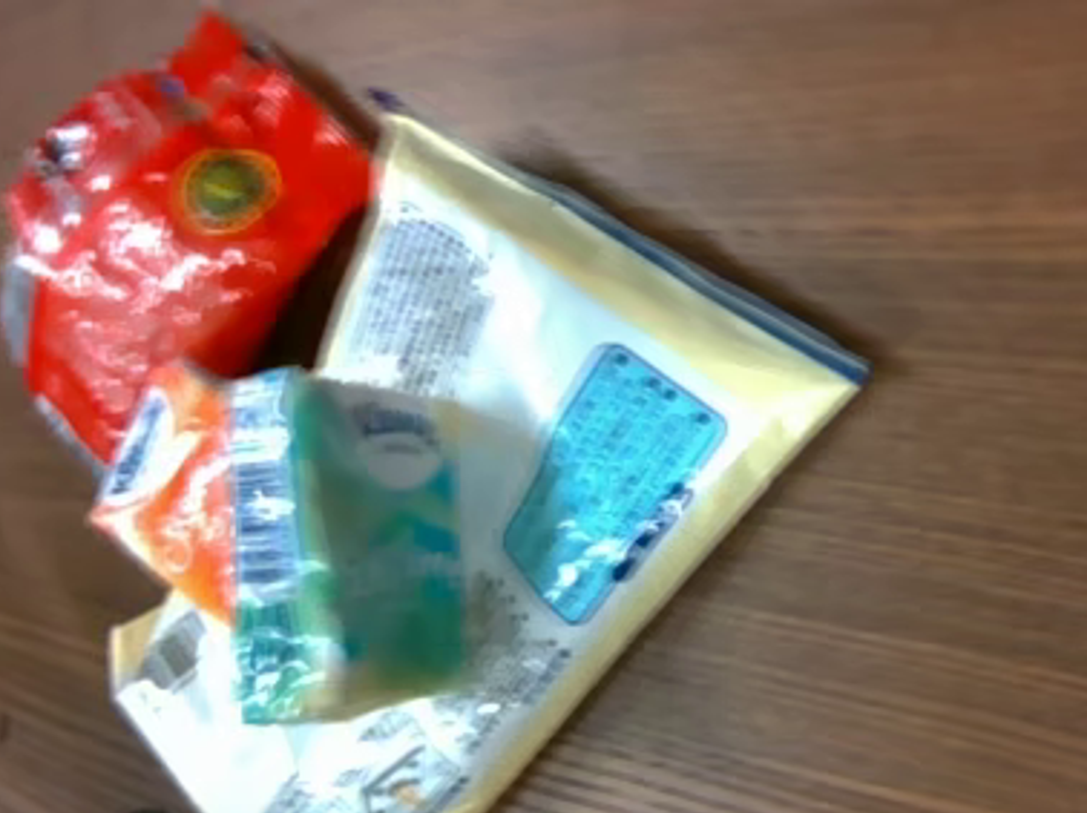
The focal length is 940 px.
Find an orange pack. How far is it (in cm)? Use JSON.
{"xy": [162, 512], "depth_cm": 24.8}
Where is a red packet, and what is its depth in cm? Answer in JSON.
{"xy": [194, 182], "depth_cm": 26.3}
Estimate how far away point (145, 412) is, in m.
0.262
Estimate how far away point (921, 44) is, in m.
0.200
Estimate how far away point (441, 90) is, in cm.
26.1
